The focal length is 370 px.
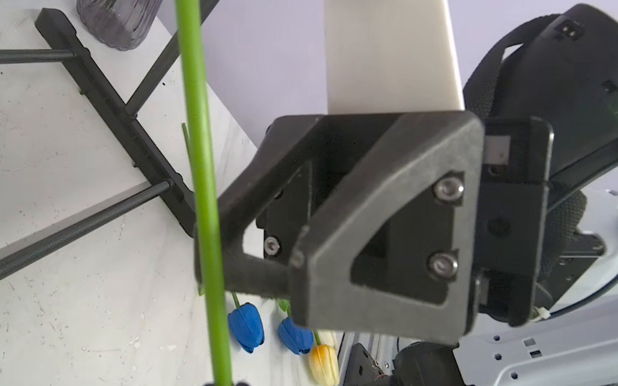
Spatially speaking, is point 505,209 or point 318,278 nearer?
point 318,278

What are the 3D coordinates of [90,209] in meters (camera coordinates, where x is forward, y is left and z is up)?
(0.330, 0.214, -0.015)

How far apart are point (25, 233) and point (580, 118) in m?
0.36

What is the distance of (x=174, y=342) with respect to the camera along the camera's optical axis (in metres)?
0.33

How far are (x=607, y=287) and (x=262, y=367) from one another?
294 millimetres

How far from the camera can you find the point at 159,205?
40.8cm

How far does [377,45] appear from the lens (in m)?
0.15

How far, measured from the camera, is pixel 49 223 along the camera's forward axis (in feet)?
0.94

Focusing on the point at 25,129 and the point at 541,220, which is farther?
the point at 25,129

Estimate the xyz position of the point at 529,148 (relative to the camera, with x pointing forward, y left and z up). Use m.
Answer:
(0.136, -0.067, 0.013)

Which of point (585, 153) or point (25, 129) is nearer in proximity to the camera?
point (585, 153)

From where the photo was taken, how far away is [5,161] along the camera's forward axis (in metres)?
0.28

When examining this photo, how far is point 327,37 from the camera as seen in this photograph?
0.498ft

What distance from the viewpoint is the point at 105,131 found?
0.40 m

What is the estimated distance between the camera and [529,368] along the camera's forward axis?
40.1 centimetres

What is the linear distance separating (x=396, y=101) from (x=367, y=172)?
0.07 metres

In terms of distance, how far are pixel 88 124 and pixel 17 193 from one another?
12.8 centimetres

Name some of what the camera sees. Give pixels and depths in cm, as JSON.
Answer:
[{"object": "long green stem", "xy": [194, 97], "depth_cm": 6.9}]
